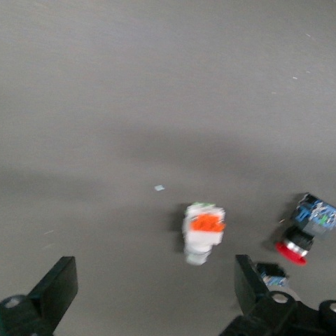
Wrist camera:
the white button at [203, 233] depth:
28.5 centimetres
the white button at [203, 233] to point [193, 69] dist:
16.6 centimetres
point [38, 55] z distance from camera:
24.4 centimetres
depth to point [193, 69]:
25.8 centimetres
